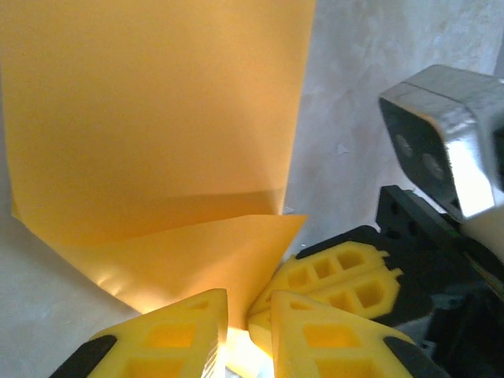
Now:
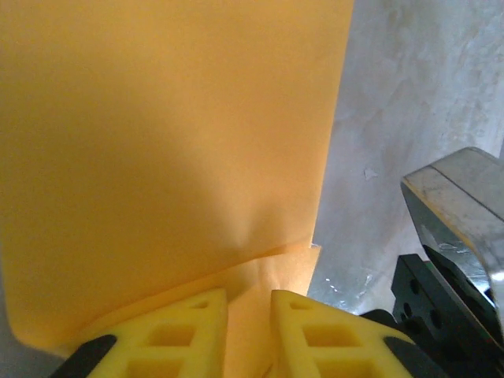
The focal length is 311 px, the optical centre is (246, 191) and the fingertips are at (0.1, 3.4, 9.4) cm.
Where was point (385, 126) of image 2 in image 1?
[355, 106]
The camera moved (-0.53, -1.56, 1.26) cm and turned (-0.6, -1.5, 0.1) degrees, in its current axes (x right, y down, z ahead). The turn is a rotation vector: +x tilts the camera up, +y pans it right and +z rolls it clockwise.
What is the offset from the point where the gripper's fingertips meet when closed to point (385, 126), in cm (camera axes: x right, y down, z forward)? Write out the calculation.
Same point in image 1: (355, 106)
Lens distortion: small
With the camera's turn undone = (355, 106) rotated by (0.6, 1.5, -0.1) degrees = (364, 101)
Disparity in y = 101 − 126 = -25 px
Pixels from centre = 101 − 191 = -90 px
Depth = (focal length × move down − pixels from centre × move ahead) ÷ disparity = (311 × (-1.56) − (-90) × 1.26) ÷ (-25) = (-485.16 − (-113.4)) ÷ (-25) = -371.76 ÷ (-25) = 14.9 cm
Right of the camera = (x − centre x) × depth ÷ focal length = (385 − 246) × 14.9 ÷ 311 = 6.7 cm
Down from the camera = (y − centre y) × depth ÷ focal length = (126 − 191) × 14.9 ÷ 311 = -3.1 cm
Offset = (right, down, depth) − fingertips = (6.7, -3.1, 14.9) − (0.1, 3.4, 9.4) = (6.6, -6.5, 5.5) cm
Between the fingers? no
